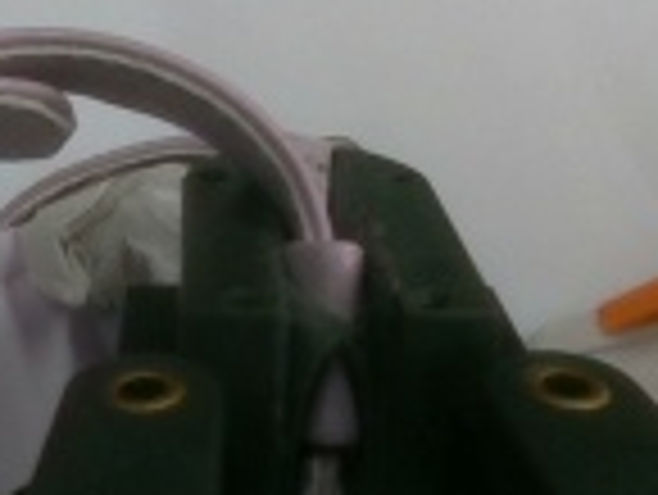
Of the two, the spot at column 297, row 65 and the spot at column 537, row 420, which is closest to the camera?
the spot at column 537, row 420
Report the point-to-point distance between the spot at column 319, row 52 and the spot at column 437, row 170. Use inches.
1.7 in
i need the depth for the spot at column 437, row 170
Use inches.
10.3 in
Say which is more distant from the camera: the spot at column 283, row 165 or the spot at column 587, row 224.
the spot at column 587, row 224
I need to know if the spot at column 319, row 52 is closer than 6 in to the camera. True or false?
false
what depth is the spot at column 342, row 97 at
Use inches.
10.1 in
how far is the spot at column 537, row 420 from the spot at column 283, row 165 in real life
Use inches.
2.0 in
